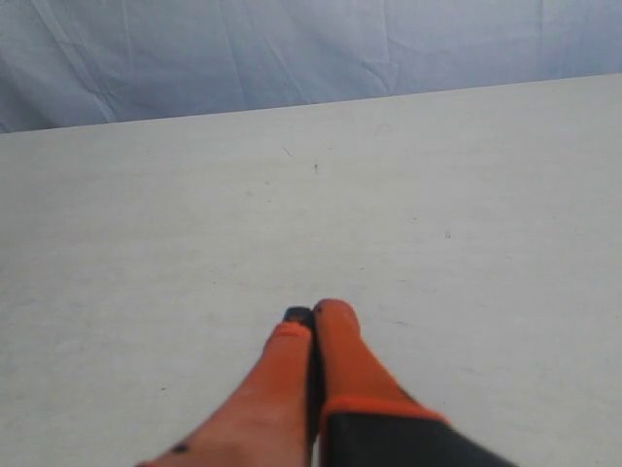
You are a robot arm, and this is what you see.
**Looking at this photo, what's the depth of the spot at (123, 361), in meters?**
0.301 m.

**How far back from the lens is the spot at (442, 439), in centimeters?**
6.6 cm.

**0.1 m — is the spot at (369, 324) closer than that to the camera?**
No.

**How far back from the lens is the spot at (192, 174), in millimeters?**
460 mm.

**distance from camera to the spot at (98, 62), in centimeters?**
61.5 cm.

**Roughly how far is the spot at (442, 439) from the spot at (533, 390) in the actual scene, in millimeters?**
196 mm.

